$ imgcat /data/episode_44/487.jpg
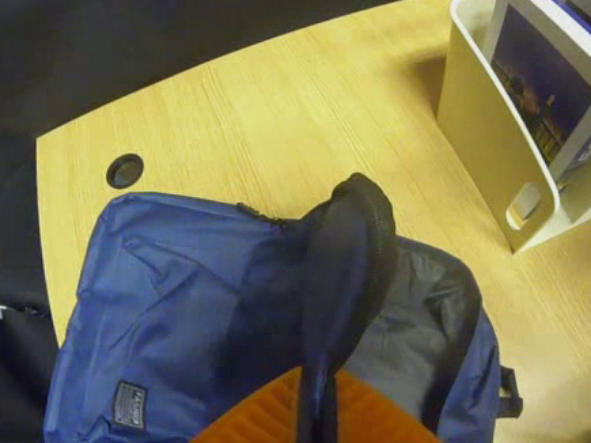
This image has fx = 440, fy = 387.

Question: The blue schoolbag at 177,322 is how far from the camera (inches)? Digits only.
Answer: 13.9

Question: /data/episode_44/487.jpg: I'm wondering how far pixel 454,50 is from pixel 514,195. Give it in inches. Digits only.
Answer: 7.1

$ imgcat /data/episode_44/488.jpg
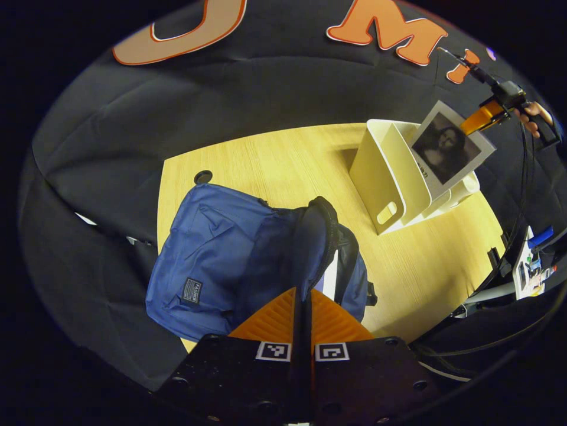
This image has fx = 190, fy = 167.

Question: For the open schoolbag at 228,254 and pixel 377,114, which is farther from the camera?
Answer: pixel 377,114

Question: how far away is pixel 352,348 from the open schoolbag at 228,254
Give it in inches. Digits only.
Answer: 10.6

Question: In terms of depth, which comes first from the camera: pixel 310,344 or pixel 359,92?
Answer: pixel 310,344

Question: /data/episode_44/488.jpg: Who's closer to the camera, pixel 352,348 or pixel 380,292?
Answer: pixel 352,348

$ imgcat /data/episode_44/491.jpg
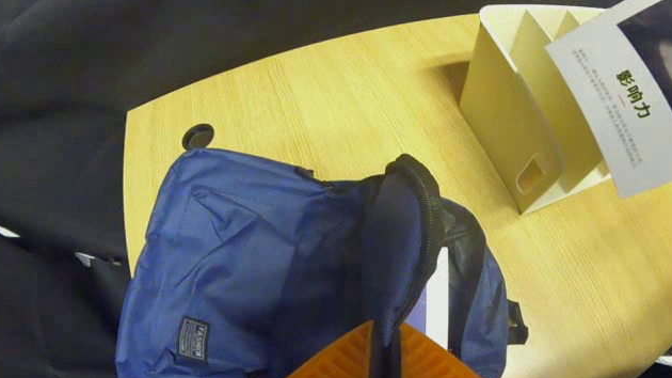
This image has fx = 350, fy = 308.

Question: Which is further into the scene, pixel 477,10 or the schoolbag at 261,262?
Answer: pixel 477,10

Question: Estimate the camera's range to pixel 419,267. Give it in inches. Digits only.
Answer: 5.6

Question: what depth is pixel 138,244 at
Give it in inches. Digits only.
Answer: 17.5

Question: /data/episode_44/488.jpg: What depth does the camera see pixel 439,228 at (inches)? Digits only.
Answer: 16.9

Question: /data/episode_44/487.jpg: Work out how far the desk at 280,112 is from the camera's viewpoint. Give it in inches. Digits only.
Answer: 22.3

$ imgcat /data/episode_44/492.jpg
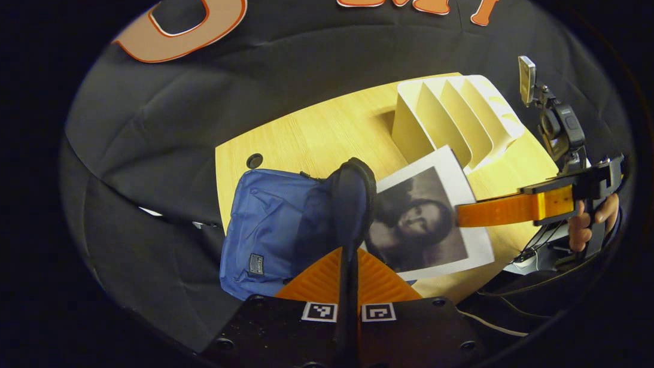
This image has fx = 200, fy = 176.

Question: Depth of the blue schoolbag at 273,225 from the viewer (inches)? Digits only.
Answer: 13.8

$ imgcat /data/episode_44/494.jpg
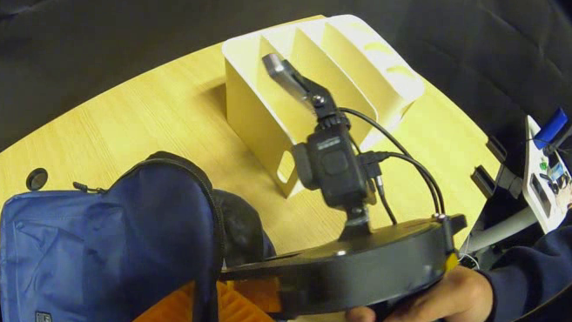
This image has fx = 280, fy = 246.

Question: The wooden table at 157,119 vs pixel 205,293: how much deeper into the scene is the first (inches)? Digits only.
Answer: 16.0

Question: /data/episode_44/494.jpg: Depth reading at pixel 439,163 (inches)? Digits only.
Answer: 24.3

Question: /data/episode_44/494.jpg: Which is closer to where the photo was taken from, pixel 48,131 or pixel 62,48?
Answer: pixel 62,48

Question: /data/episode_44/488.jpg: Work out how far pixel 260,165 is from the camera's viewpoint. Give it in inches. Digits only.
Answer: 21.0

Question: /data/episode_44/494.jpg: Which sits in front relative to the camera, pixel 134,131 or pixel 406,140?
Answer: pixel 134,131

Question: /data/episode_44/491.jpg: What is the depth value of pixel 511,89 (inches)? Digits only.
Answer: 13.4

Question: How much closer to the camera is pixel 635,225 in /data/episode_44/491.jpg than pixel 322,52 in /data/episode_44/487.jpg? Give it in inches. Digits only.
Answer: 8.8

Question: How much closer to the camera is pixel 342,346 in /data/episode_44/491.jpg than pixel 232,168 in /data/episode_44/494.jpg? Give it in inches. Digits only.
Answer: 15.1

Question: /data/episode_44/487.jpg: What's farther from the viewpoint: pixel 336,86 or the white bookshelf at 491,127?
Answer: pixel 336,86

